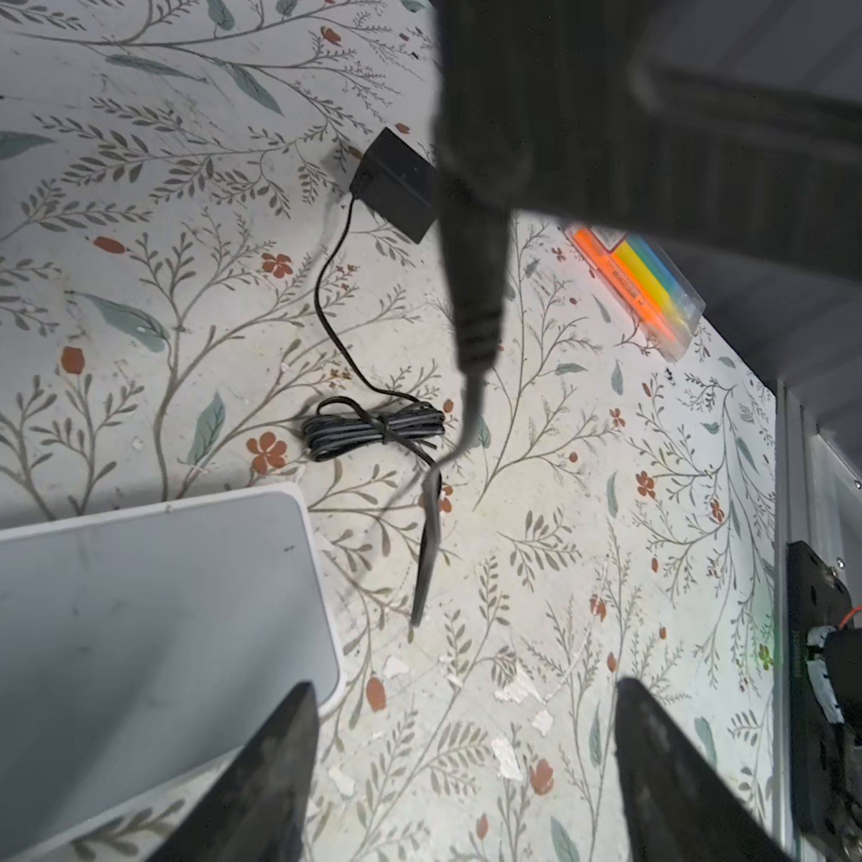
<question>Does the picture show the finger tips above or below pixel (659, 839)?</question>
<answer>above</answer>
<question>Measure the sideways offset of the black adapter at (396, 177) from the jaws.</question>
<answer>1.3 in left</answer>
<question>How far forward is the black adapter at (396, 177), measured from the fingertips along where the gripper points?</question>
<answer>9.1 in</answer>
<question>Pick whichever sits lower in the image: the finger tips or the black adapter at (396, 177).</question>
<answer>the finger tips</answer>
